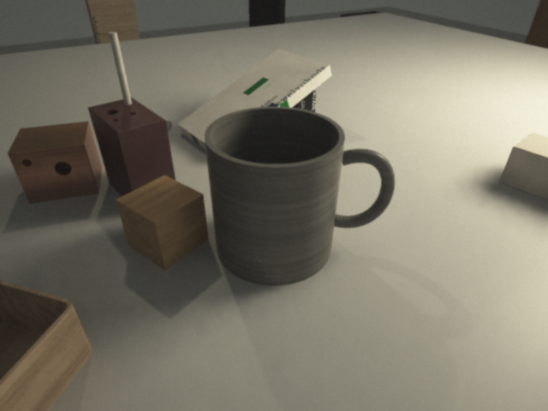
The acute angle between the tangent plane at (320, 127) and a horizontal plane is 90 deg.
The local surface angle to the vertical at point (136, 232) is 0 deg.
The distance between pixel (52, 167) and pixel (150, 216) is 14.1cm.
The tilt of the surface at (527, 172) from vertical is 0 deg.
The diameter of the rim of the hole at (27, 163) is 0.7cm.
